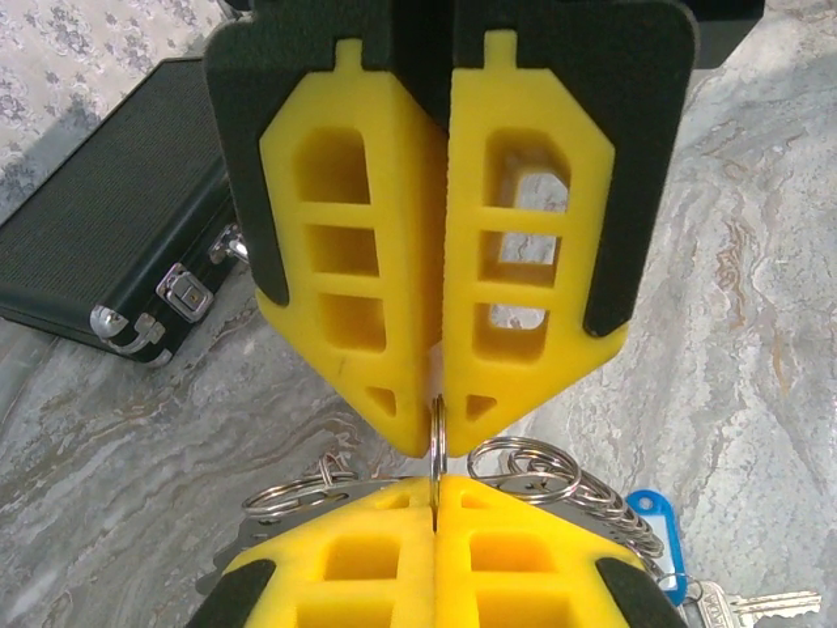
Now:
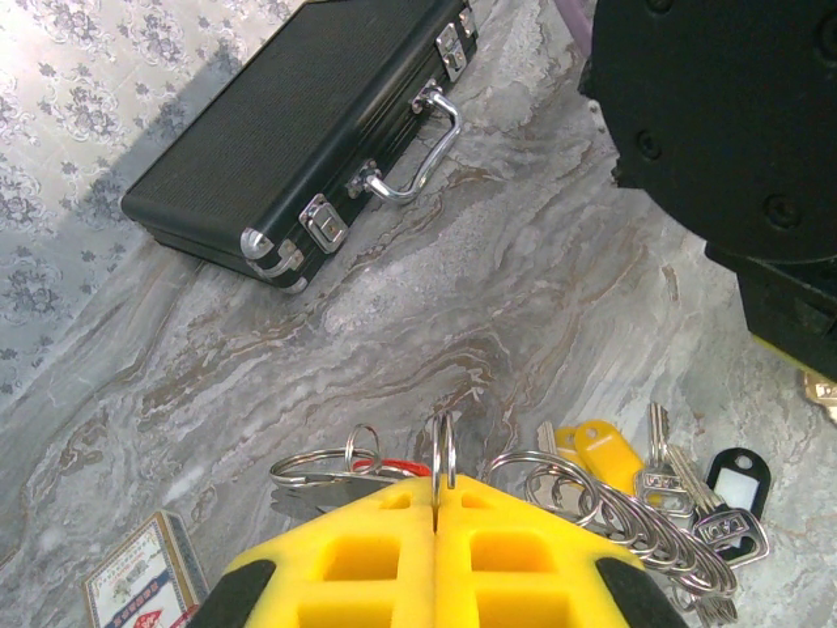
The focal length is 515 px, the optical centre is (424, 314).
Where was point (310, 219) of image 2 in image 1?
[169, 290]
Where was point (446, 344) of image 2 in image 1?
[314, 410]
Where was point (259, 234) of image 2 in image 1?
[111, 311]
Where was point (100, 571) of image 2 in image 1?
out of view
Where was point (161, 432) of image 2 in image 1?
[7, 535]
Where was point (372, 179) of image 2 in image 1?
[235, 244]
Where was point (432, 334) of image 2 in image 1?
[300, 400]
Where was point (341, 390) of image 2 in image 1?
[210, 467]
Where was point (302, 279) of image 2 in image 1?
[166, 351]
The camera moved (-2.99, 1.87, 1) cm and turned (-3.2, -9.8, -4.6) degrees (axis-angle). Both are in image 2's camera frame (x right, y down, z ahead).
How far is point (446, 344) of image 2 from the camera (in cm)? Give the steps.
In image 1: (314, 410)
Lens distortion: small
Without the rotation = (314, 410) rotated by (3.2, 9.8, 4.6) degrees = (398, 373)
Shift in x = 398 - 446 = -48 px
Pixels from centre = 398 - 424 = -26 px
Depth = (focal length * move right - pixels from centre * move ahead) / shift = (515 * (-2.99) - (-26) * 1) / (-48) = (-1539.85 - (-26)) / (-48) = -1513.85 / (-48) = 31.5 cm
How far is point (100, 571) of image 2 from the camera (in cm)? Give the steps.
In image 1: out of view, so can't triangulate
Depth: about 29.6 cm
